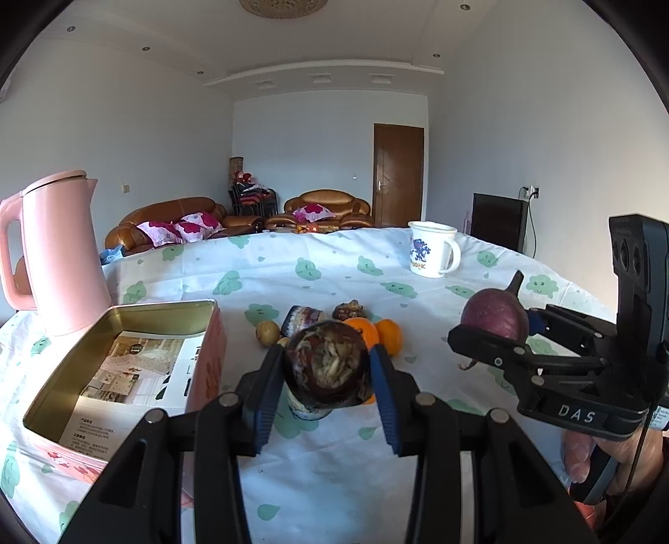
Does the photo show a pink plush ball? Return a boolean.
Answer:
false
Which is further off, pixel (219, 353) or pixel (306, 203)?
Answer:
Pixel (306, 203) is deeper.
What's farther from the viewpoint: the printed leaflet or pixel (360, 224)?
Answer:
Pixel (360, 224) is the more distant one.
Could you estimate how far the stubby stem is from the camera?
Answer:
Its depth is about 0.141 meters.
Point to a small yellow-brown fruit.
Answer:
(268, 333)
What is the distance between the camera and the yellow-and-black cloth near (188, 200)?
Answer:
I don't see a yellow-and-black cloth.
